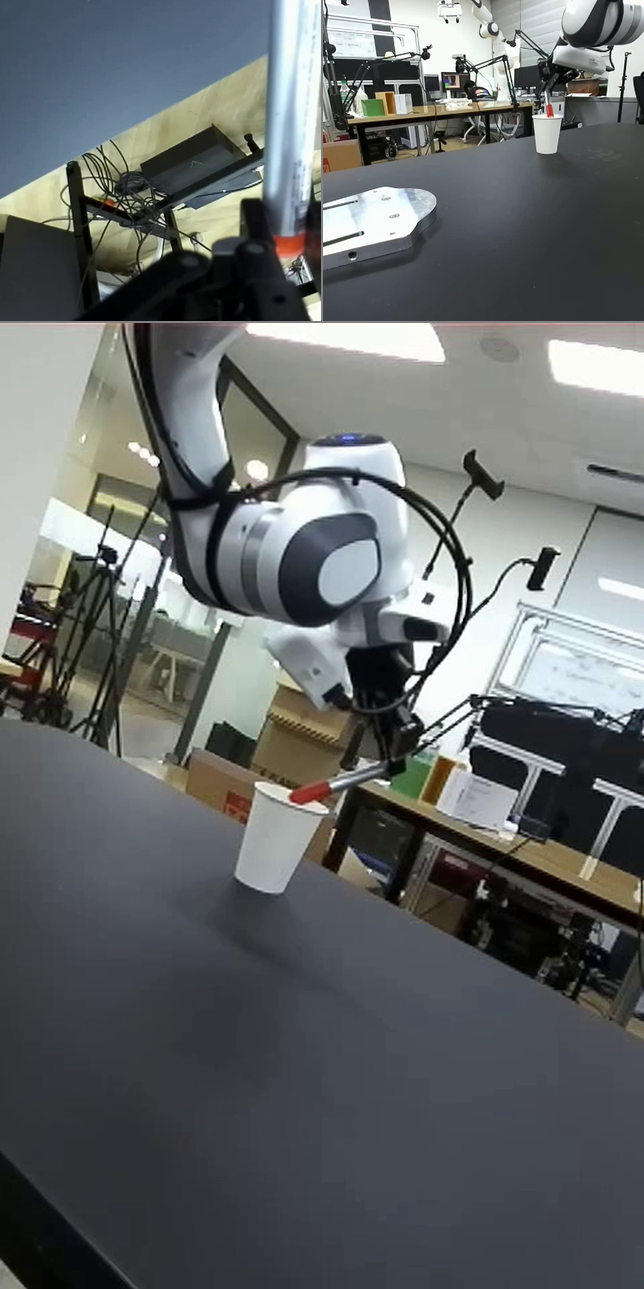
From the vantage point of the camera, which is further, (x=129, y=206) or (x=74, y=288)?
(x=74, y=288)

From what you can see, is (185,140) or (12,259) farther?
(12,259)

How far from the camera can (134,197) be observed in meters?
1.94

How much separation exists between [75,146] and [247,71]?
3.977ft

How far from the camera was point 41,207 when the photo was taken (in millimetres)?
2062

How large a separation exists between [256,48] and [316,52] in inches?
8.85

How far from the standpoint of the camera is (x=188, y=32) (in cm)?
32.4

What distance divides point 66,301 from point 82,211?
585mm

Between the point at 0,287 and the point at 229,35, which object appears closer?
the point at 229,35

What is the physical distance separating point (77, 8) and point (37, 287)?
1.90 m

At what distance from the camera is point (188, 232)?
8.590 feet

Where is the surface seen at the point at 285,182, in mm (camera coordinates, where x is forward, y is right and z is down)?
(149, 41, 7)

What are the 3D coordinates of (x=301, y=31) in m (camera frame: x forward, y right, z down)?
(0.129, 0.040, -0.037)

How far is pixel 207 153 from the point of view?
5.635 feet

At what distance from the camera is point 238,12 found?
31.7cm

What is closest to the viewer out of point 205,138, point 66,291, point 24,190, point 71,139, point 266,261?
point 266,261

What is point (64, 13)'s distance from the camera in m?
0.29

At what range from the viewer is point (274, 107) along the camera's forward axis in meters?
0.14

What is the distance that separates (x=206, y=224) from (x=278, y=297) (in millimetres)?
2525

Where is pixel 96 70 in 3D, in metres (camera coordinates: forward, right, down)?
(0.337, -0.045, -0.064)

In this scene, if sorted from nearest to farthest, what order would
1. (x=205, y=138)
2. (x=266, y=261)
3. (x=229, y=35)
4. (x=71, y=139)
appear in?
(x=266, y=261)
(x=229, y=35)
(x=71, y=139)
(x=205, y=138)

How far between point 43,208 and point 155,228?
50.6 centimetres

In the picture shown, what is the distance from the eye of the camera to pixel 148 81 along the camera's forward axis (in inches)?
14.10
